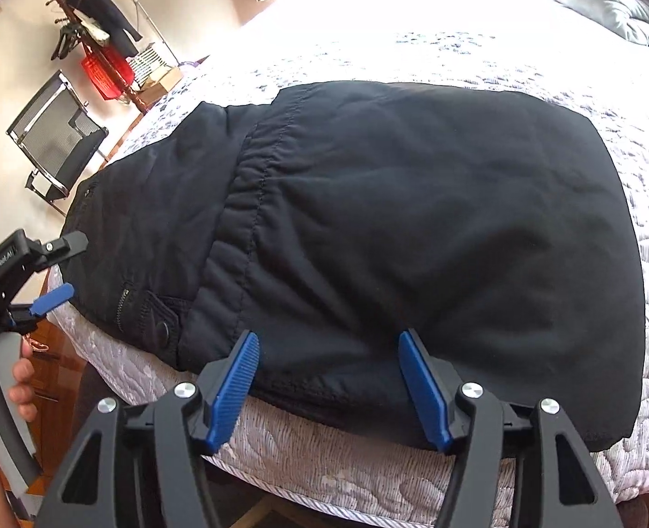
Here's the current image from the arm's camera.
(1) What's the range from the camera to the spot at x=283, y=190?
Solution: 6.1in
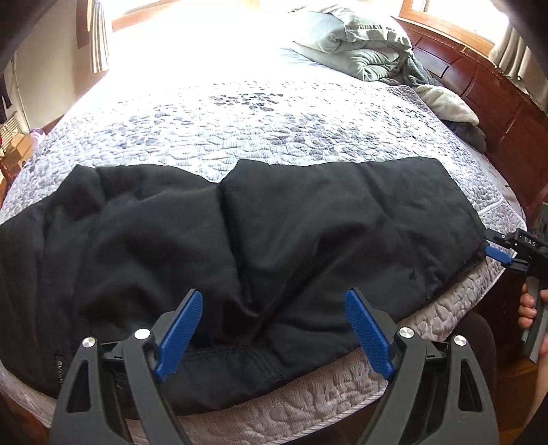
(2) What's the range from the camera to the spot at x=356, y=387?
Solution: 5.6in
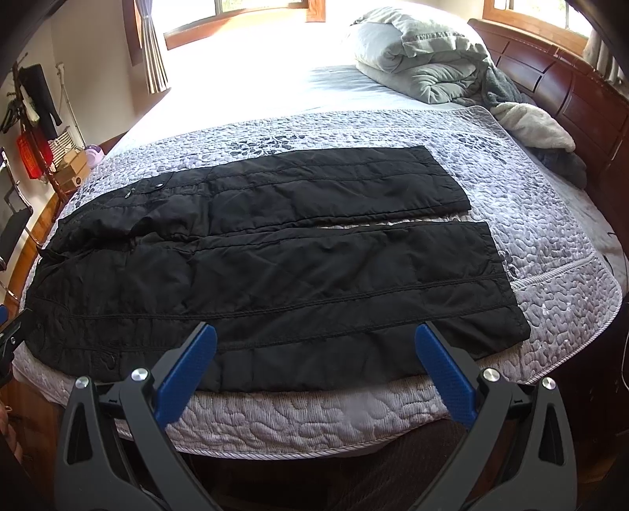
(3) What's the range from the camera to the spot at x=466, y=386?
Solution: 2.6in
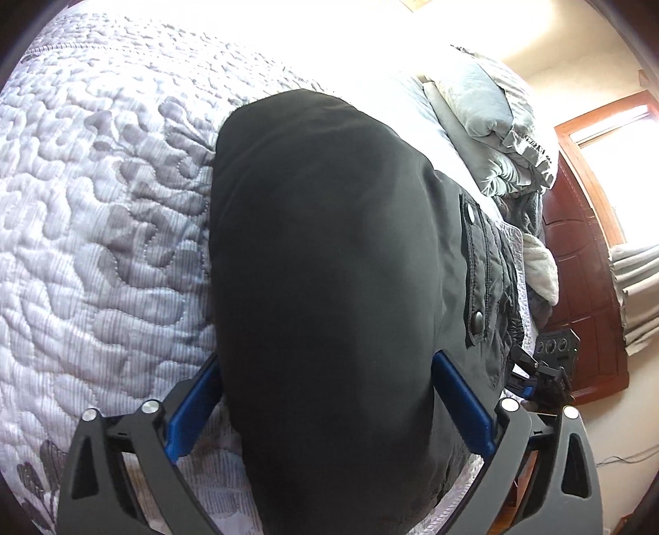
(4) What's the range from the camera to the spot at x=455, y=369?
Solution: 3.7in
